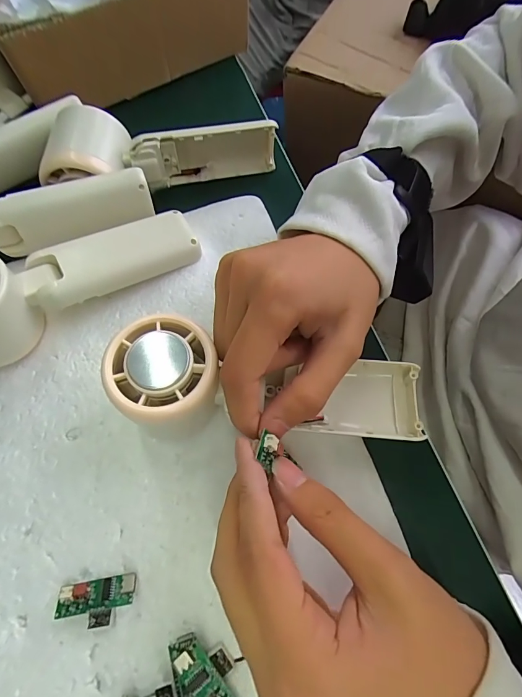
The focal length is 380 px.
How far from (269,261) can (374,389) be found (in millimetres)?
96

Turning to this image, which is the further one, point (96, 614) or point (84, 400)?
point (84, 400)

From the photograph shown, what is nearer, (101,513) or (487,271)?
(101,513)

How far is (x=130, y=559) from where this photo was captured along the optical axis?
21.0 centimetres

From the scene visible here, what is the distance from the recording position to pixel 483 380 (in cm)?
28.3

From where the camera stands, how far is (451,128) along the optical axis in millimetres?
227

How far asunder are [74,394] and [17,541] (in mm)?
83

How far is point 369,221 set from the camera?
208 mm

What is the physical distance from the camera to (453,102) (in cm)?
23.0

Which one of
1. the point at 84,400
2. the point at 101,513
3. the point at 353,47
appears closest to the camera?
the point at 101,513

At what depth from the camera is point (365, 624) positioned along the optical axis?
0.465 feet

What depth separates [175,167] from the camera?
28.8 cm

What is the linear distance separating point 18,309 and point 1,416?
0.223ft

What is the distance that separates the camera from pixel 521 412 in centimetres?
25.5

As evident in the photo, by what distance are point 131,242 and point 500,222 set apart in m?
0.342

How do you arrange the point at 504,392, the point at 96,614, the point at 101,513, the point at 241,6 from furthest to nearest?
the point at 241,6 → the point at 504,392 → the point at 101,513 → the point at 96,614

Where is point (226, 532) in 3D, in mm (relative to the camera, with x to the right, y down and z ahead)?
(-15, 79, 168)

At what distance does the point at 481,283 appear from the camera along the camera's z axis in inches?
13.45

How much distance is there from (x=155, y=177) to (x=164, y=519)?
9.16 inches

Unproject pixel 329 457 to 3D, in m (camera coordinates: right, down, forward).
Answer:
(0.040, 0.065, 0.229)

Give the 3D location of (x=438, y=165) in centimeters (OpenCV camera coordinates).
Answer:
(11.3, -11.7, 24.0)

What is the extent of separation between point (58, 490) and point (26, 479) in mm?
20
